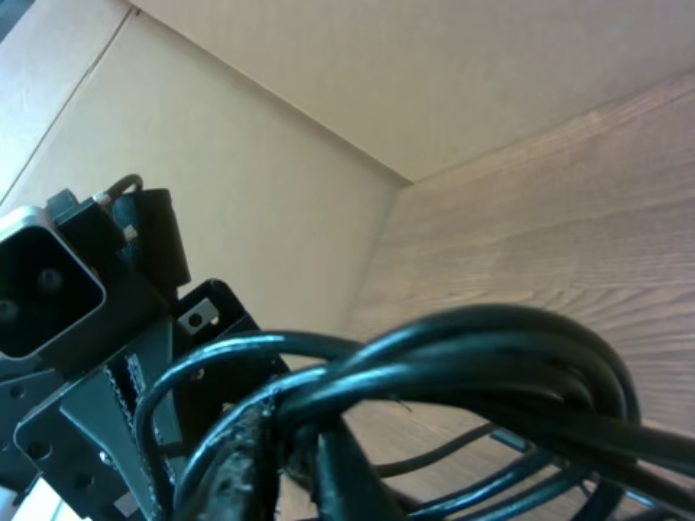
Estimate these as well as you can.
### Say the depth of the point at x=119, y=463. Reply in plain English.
The estimated depth of the point at x=119, y=463 from the camera is 13.2 cm.

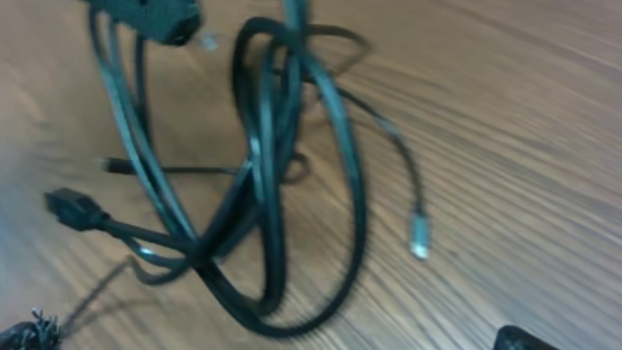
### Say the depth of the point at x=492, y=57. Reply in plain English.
The estimated depth of the point at x=492, y=57 from the camera is 40.3 cm.

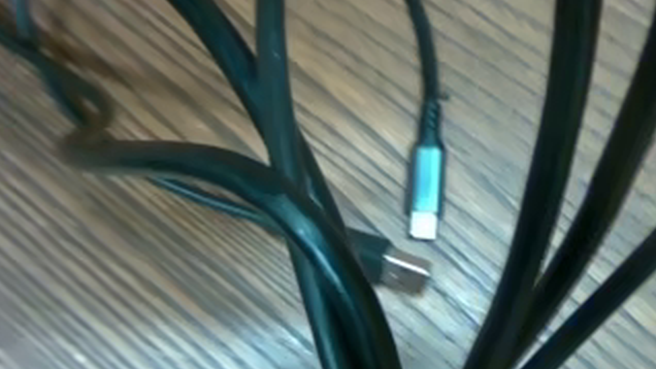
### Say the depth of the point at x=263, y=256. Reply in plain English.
The estimated depth of the point at x=263, y=256 from the camera is 20.3 cm.

